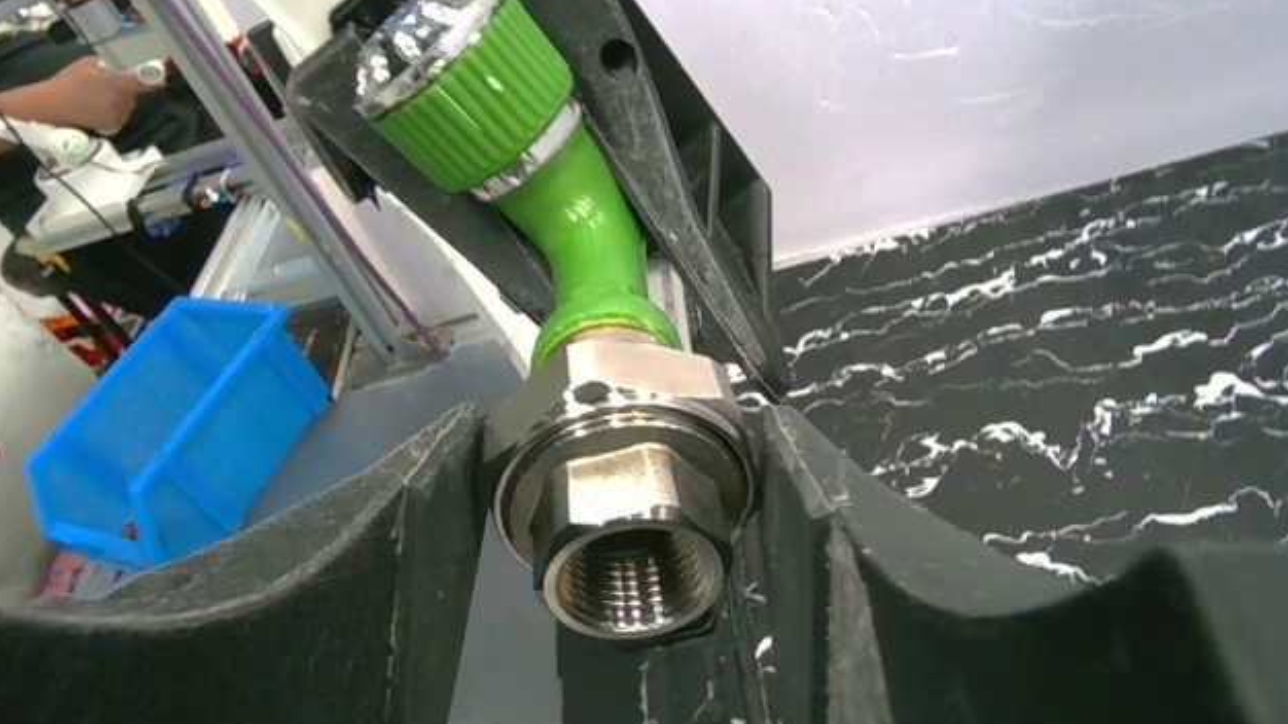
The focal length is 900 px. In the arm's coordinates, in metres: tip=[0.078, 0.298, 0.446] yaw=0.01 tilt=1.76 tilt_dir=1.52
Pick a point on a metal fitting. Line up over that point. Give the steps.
Metal fitting: at (612, 435)
Going straight down, the gripper lands at: (619, 425)
Gap right in the picture ≈ 0.006 m
Gap up in the picture ≈ -0.021 m
Picture right, in the arm's axes = (cos(yaw), sin(yaw)) = (cos(0.01), sin(0.01)) = (1.000, 0.010)
Picture up, in the arm's axes = (-sin(yaw), cos(yaw)) = (-0.010, 1.000)
Move = gap right × picture right + gap up × picture up = 0.006 × (1.000, 0.010) + (-0.021) × (-0.010, 1.000) = (0.006, -0.021) m
Target = tip + move = (0.078, 0.298) + (0.006, -0.021) = (0.084, 0.277) m
Length of the move = √(0.006² + (-0.021)²) = 0.022 m
Lined up before moving (within 0.02 m)? 0.022 ≥ 0.02, so no
